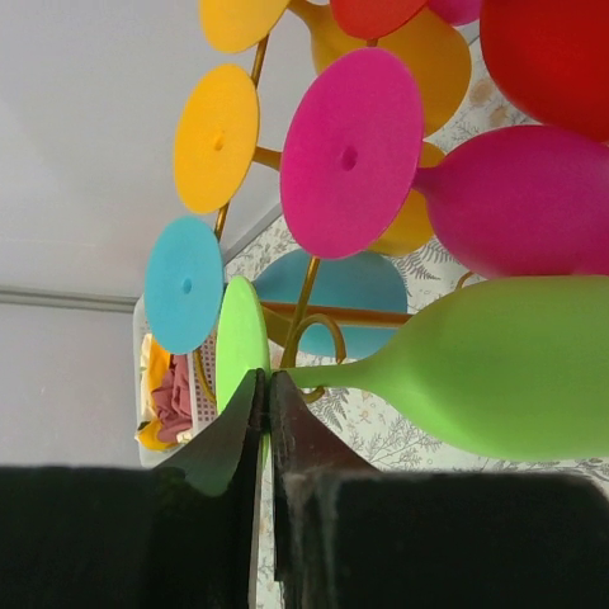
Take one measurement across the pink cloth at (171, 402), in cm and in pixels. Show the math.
True span ≈ 13.0 cm
Opposite edges: (170, 368), (174, 442)
Span in pixels = √((174 − 170)² + (442 − 368)²) = 74 px
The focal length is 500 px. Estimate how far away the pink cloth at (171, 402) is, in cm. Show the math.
Distance from the camera = focal length × true span / span in pixels = 500 × 13.0 / 74 = 87.8 cm
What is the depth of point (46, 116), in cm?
59.5
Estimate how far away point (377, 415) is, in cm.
61.1
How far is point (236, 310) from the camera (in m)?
0.178
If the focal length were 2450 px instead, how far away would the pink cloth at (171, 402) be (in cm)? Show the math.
Distance from the camera = focal length × true span / span in pixels = 2450 × 13.0 / 74 = 430.4 cm
